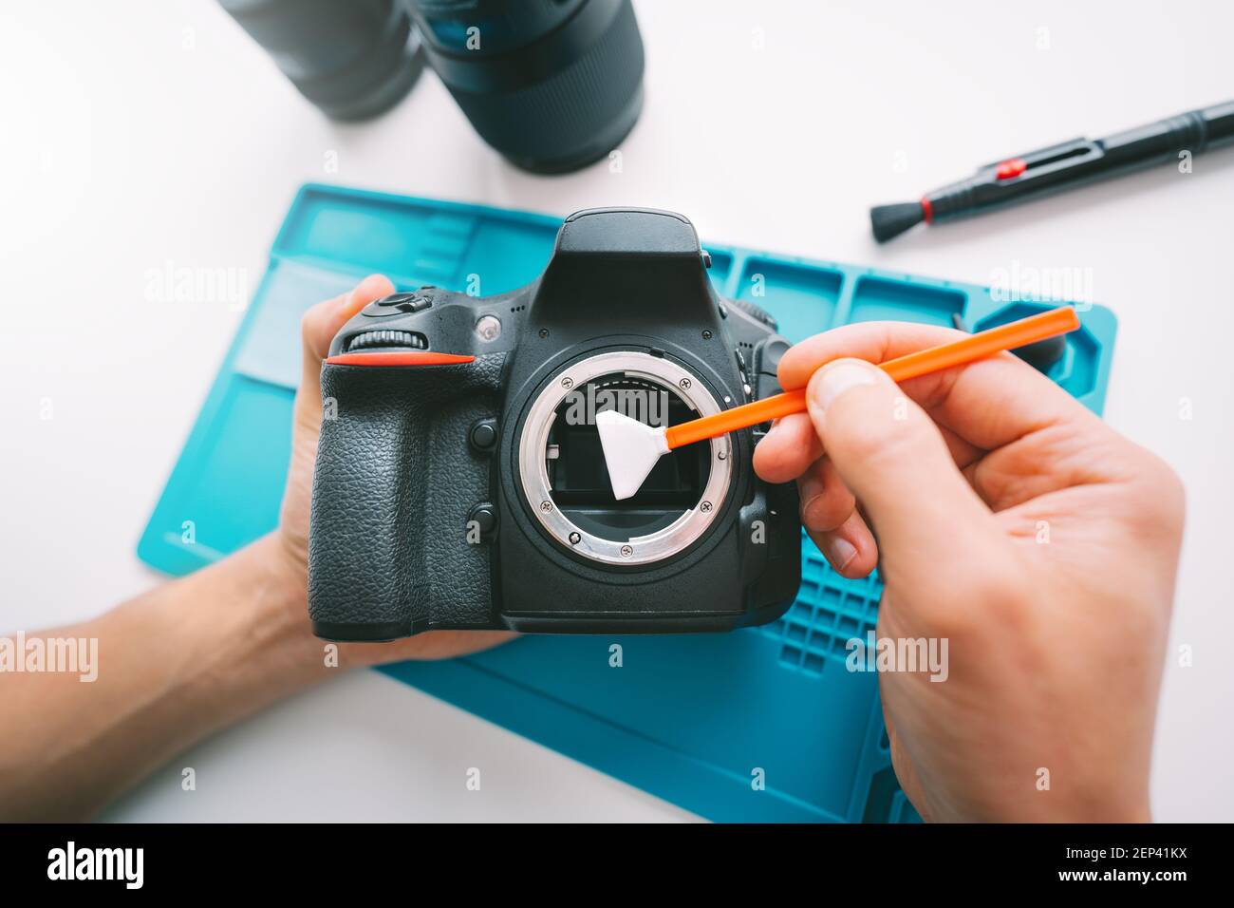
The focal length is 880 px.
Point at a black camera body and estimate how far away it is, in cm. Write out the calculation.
Location: (527, 454)
Opposite edges: (312, 520), (778, 390)
Apparent span = sqrt((778 - 312)**2 + (520 - 390)**2) = 484 px
True span ~ 14.2 cm
Distance = focal length * true span / apparent span = 880 * 14.2 / 484 = 25.8 cm
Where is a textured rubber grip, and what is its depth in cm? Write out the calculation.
Location: (400, 501)
Opposite edges: (383, 639), (418, 367)
Apparent span = sqrt((418 - 383)**2 + (639 - 367)**2) = 274 px
True span ~ 7.9 cm
Distance = focal length * true span / apparent span = 880 * 7.9 / 274 = 25.4 cm
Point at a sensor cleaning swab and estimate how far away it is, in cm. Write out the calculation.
Location: (659, 440)
Opposite edges: (607, 459), (1077, 317)
Apparent span = sqrt((1077 - 607)**2 + (459 - 317)**2) = 491 px
True span ~ 13.9 cm
Distance = focal length * true span / apparent span = 880 * 13.9 / 491 = 24.9 cm
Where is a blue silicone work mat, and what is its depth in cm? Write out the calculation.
Location: (568, 689)
Opposite edges: (242, 325), (908, 806)
Apparent span = sqrt((908 - 242)**2 + (806 - 325)**2) = 822 px
True span ~ 32.1 cm
Distance = focal length * true span / apparent span = 880 * 32.1 / 822 = 34.4 cm
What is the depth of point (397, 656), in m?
0.343
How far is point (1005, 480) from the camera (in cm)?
26.7
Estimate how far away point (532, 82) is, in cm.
32.5
